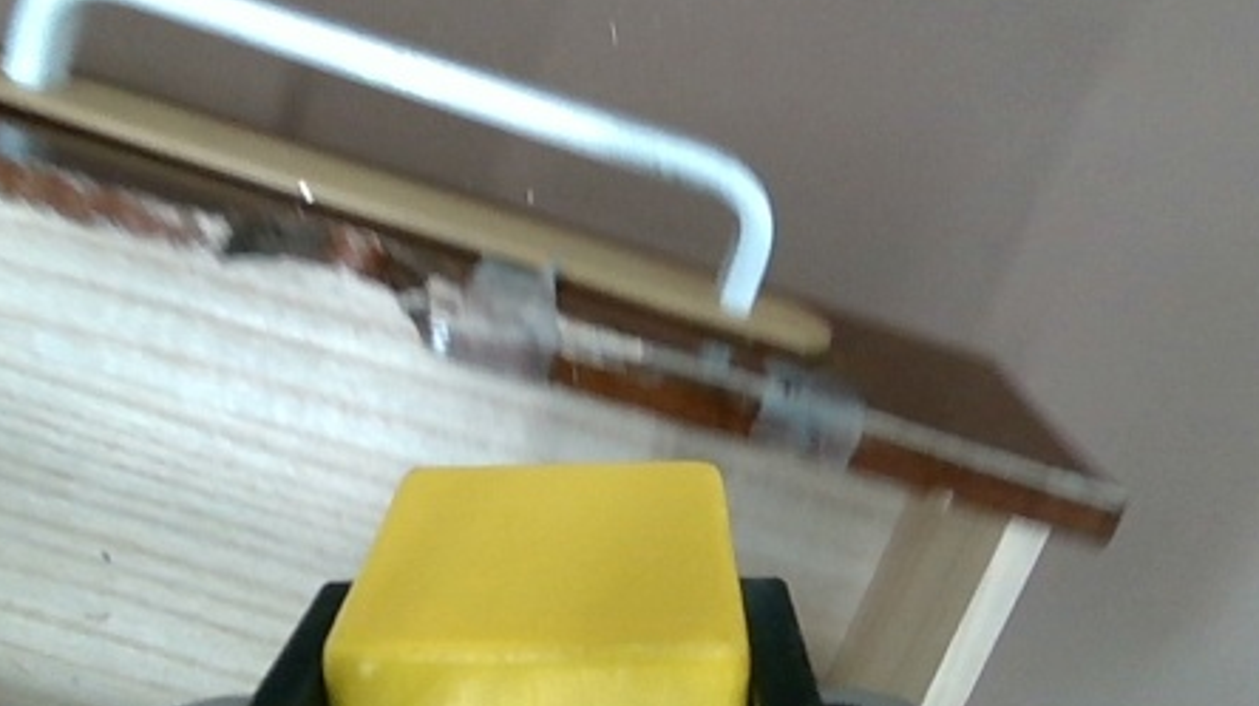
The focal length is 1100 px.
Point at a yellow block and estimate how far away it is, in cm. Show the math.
Pixel: (540, 650)
Opposite edges: (330, 684), (747, 684)
Size in pixels = 747 - 330 = 417 px
Real size ≈ 5.0 cm
Distance = focal length · real size / size in pixels = 1100 · 5.0 / 417 = 13.2 cm
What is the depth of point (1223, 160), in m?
0.389
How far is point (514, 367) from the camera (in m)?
0.206
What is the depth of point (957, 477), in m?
0.214
